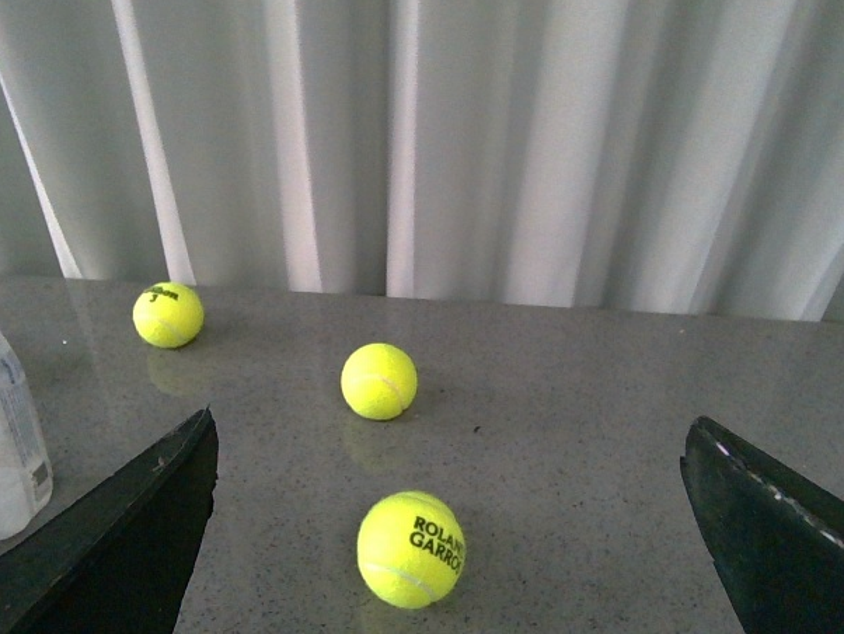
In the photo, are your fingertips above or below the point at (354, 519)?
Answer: Above.
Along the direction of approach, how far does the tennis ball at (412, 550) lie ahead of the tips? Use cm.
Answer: 13.2 centimetres.
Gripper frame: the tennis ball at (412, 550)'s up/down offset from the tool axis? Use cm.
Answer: Down: 21.5 centimetres.
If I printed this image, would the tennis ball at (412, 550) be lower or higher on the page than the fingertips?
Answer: Lower.
